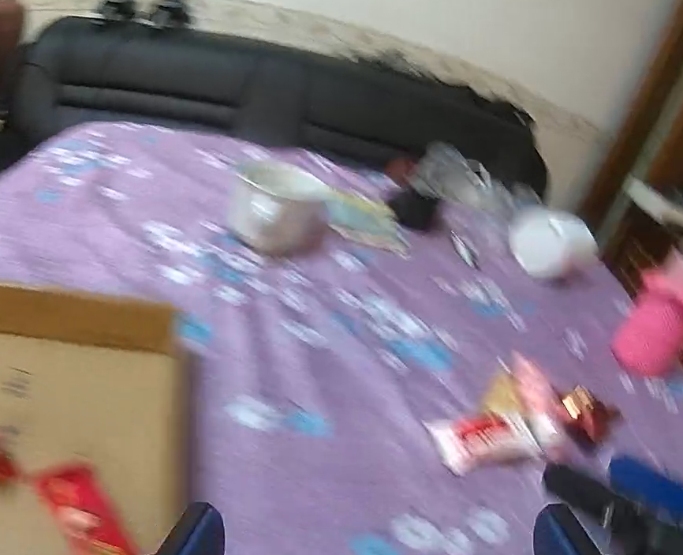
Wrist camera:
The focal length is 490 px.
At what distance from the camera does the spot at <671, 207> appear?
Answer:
About 46.4 in.
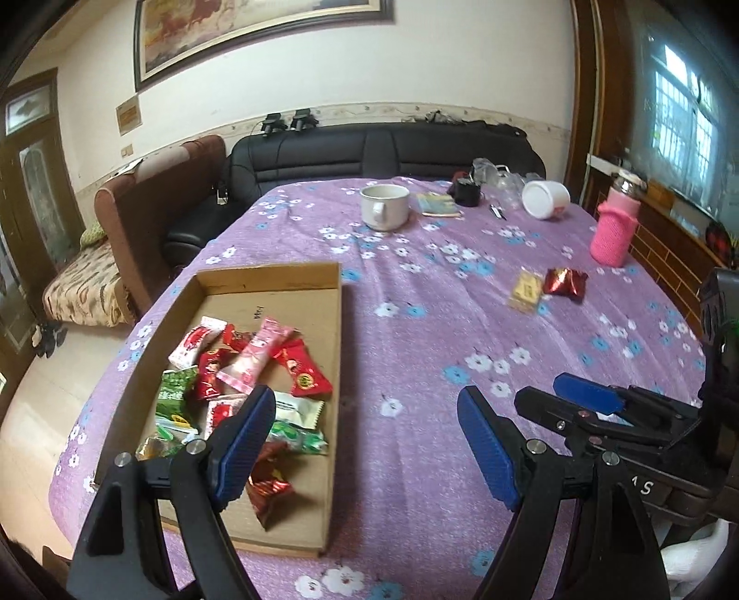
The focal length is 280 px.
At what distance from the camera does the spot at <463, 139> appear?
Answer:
About 49.2 in.
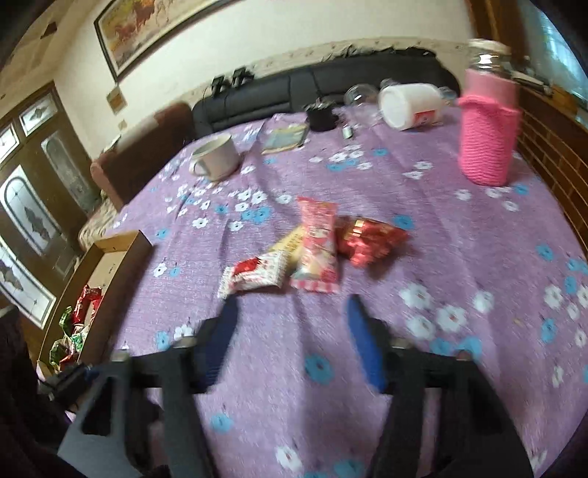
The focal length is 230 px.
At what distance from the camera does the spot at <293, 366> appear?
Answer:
About 5.8 in.
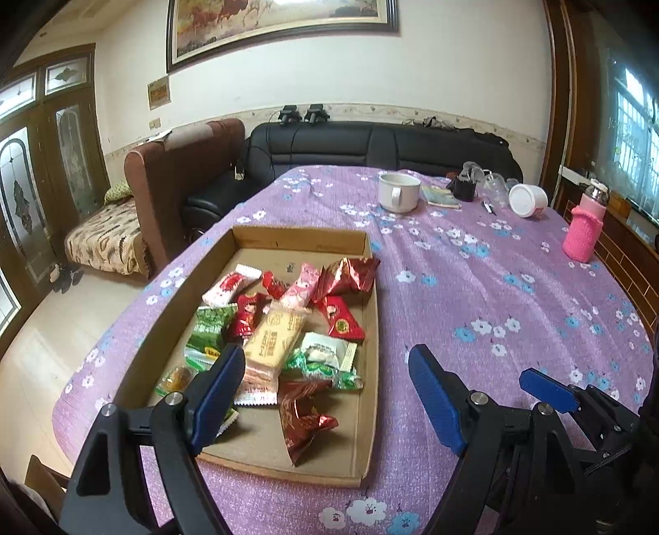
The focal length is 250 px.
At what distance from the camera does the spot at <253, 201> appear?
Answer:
About 20.0 in.
